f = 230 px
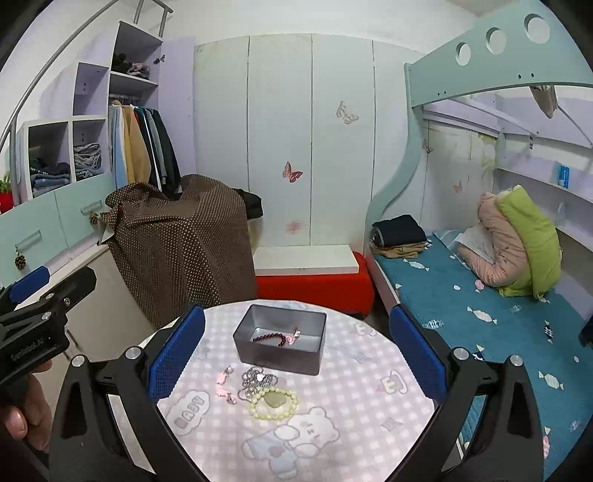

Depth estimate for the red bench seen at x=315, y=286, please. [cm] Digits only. 127.1
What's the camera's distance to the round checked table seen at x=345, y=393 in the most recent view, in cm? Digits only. 29.7
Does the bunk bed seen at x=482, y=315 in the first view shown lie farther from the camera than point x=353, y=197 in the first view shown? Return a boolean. False
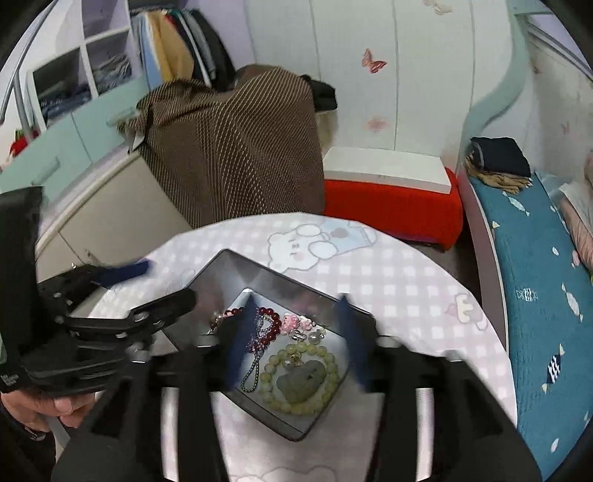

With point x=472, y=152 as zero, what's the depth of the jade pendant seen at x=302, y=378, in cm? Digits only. -60.7
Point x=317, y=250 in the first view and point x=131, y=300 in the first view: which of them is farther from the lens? point x=317, y=250 in the first view
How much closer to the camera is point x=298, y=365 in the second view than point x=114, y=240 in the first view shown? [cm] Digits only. 57.1
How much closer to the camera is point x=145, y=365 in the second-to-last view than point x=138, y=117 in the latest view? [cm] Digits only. 54.0
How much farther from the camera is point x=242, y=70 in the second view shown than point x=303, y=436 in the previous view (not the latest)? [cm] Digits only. 66.9
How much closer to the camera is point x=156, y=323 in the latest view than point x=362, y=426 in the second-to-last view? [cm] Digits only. 12.5
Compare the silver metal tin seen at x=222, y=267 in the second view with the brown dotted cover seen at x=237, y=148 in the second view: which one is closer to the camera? silver metal tin
